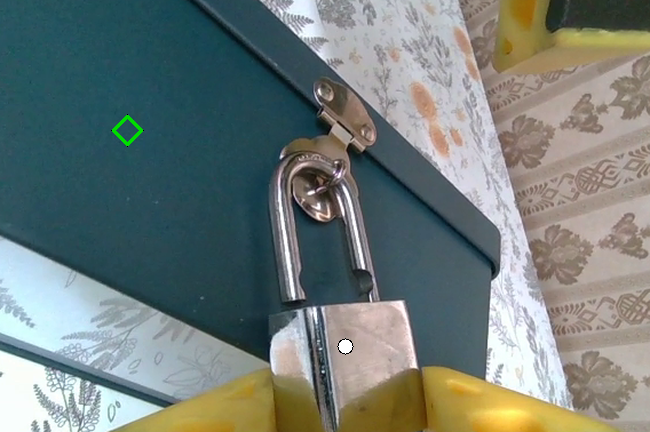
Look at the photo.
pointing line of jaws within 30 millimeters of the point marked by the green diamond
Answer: No.
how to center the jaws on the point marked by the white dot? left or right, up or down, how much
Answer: Left by 2 millimeters, up by 15 millimeters.
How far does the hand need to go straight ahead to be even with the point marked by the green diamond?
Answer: 13 millimeters.
